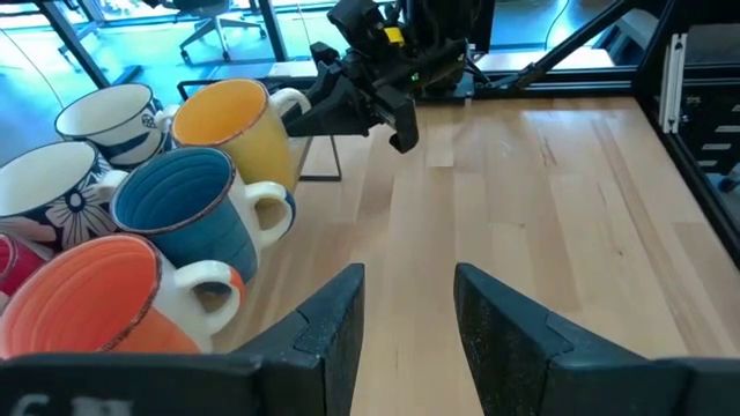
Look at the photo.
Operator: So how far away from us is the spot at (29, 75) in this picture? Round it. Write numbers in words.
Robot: Two hundred eighty-nine centimetres.
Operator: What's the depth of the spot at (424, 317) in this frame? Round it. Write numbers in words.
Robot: Forty-four centimetres.
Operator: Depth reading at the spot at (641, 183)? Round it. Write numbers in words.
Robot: Fifty-four centimetres.
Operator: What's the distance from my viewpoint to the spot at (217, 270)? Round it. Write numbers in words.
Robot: Twenty-three centimetres.
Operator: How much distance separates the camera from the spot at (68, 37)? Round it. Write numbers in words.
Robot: Two hundred forty-two centimetres.
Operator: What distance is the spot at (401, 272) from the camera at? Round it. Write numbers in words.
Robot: Forty-nine centimetres.
